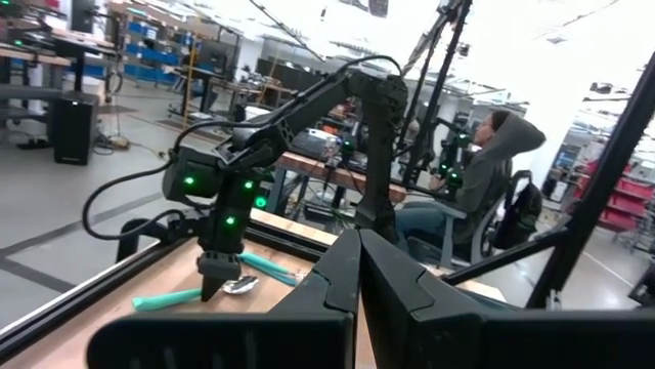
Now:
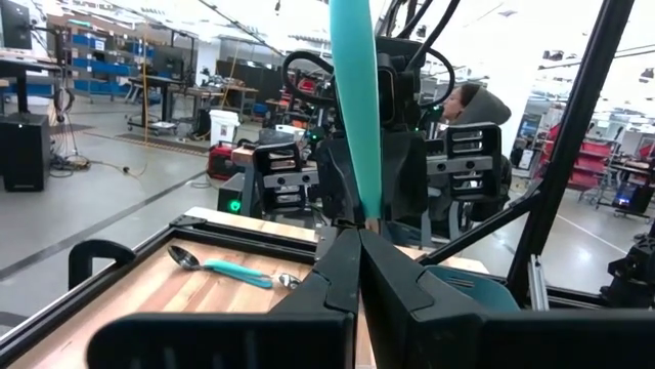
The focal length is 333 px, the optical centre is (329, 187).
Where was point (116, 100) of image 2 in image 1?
[159, 87]
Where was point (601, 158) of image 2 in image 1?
[642, 200]
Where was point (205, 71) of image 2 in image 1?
[246, 68]
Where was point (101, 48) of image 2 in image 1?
[153, 37]
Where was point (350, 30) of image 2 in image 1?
moved
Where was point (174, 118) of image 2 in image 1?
[211, 110]
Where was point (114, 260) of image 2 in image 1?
[158, 240]
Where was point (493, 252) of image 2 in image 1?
[513, 282]
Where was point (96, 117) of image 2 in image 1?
[140, 101]
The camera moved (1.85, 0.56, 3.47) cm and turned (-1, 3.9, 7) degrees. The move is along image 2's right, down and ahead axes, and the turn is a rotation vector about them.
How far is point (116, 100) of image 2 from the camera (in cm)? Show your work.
Same point in image 1: (159, 87)
Lens distortion: small
Without the rotation = (159, 87) rotated by (1, -3.9, -7) degrees = (116, 100)
Parallax in x = 116 - 116 = 0 px, too small to triangulate
Depth by eye ≈ 513.5 cm
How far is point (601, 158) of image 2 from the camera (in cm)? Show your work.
Same point in image 1: (642, 200)
Lens distortion: small
Without the rotation = (642, 200) rotated by (1, -3.9, -7) degrees = (601, 159)
Parallax in y = 159 - 158 = 1 px, too small to triangulate
Depth by eye ≈ 517.1 cm
